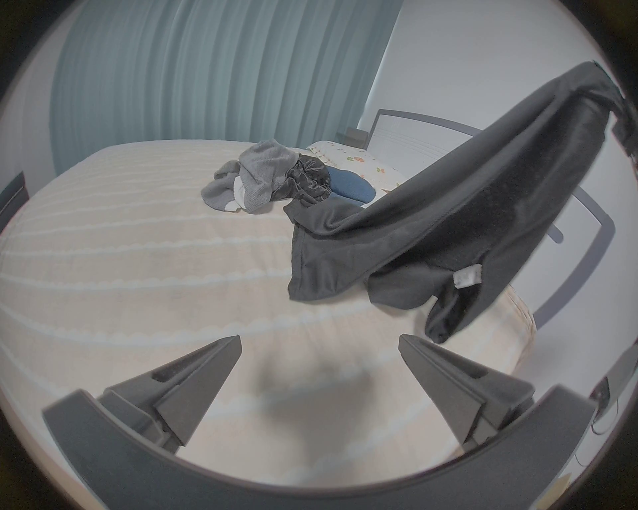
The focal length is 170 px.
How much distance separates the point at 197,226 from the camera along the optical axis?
0.885 ft

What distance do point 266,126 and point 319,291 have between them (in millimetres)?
1494

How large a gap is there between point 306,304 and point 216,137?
156.4 centimetres

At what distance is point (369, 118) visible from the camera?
1.16m

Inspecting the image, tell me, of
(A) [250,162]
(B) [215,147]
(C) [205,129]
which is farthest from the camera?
(C) [205,129]

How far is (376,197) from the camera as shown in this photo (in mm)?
387

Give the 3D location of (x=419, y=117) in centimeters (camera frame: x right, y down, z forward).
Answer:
(56.3, -76.4, 70.7)

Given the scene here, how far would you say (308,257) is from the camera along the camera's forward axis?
0.27 meters

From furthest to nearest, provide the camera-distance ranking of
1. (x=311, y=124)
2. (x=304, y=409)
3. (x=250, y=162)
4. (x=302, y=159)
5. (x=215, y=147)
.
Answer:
(x=311, y=124) → (x=215, y=147) → (x=302, y=159) → (x=250, y=162) → (x=304, y=409)

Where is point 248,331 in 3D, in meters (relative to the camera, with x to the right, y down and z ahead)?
(-0.077, 0.086, 0.174)

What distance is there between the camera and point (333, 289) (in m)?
0.22

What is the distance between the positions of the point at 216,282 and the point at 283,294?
3.59 inches

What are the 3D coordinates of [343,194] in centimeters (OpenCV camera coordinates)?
(7.1, -16.5, 45.4)

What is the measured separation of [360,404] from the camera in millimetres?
140

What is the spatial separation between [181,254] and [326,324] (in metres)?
0.23

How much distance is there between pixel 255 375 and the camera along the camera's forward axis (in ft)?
0.47

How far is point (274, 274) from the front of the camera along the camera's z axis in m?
0.24

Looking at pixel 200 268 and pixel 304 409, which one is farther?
pixel 200 268

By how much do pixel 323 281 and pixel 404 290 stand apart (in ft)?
0.35

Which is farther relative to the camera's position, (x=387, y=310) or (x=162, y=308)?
(x=387, y=310)

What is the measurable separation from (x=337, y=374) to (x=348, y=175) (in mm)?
461

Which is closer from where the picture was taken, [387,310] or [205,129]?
[387,310]

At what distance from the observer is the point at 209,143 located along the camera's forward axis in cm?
77.8
